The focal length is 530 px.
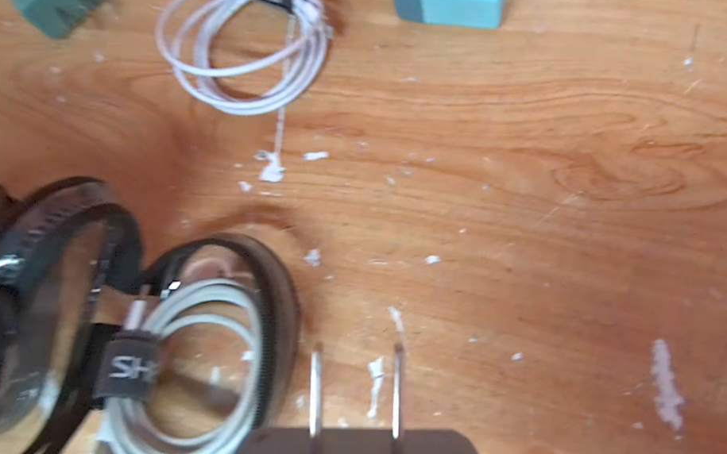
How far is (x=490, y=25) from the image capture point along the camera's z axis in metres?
0.233

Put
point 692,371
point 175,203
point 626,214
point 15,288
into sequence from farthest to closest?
point 175,203 > point 626,214 > point 692,371 > point 15,288

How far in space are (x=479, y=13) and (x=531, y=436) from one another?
157 mm

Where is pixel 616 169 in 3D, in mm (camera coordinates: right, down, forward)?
(98, -20, 210)

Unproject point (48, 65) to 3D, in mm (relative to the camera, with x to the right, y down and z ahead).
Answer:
(-172, -81, 296)

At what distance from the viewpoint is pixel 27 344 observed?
0.542 ft

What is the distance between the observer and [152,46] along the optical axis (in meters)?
0.283

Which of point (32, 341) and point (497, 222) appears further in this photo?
point (497, 222)

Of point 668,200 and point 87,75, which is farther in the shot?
point 87,75

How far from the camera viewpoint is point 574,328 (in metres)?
0.197

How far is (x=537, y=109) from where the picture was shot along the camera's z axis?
224 mm

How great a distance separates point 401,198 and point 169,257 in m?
0.098

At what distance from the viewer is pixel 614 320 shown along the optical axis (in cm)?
19.5

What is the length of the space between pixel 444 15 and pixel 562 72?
0.177 feet

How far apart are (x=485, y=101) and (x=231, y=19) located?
0.134 metres

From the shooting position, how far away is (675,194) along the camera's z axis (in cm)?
20.2

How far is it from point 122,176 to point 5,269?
114 mm

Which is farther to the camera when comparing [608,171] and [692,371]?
[608,171]

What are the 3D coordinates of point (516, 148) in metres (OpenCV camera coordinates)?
(0.063, -0.029, 0.222)

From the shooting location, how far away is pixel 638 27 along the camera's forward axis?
0.224 meters

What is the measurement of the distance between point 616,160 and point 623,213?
20 mm

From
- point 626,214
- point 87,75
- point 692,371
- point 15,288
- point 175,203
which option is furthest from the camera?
point 87,75

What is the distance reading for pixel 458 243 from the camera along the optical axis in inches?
8.52
